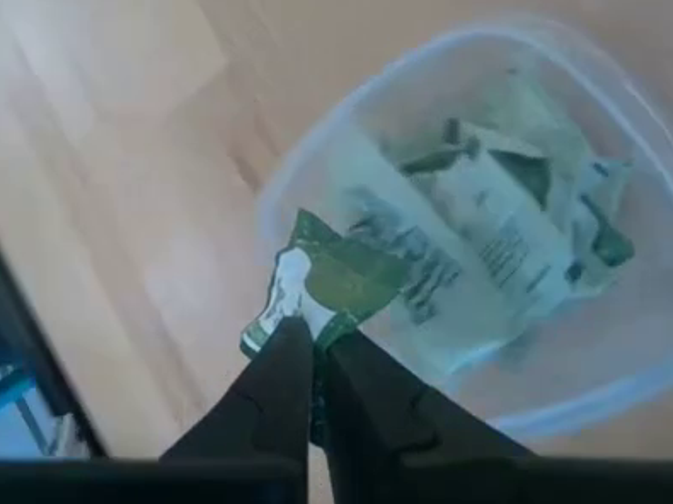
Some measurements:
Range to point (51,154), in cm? 24 centimetres
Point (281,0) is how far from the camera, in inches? 7 inches
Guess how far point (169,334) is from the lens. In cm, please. 24 centimetres
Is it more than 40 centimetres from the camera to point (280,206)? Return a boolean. false
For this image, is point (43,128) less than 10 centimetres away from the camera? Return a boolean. false
